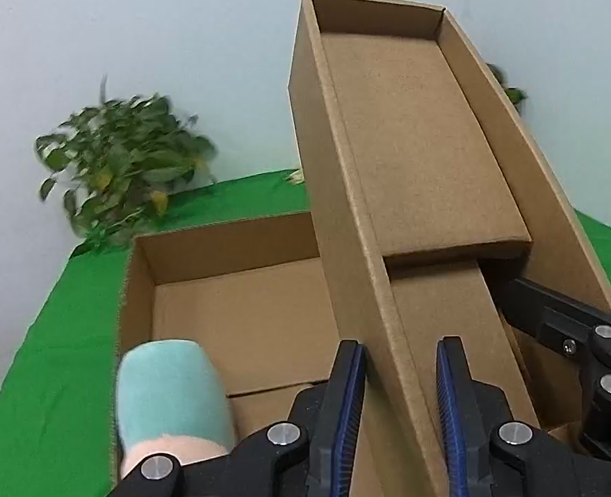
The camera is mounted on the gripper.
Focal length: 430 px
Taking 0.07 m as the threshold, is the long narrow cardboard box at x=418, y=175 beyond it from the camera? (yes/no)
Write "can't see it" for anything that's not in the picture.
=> yes
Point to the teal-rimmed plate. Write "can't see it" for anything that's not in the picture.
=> can't see it
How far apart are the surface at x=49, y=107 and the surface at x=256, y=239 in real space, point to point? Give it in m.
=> 1.045
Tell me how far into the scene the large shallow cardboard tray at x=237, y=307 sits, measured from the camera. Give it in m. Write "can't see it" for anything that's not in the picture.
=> 0.510
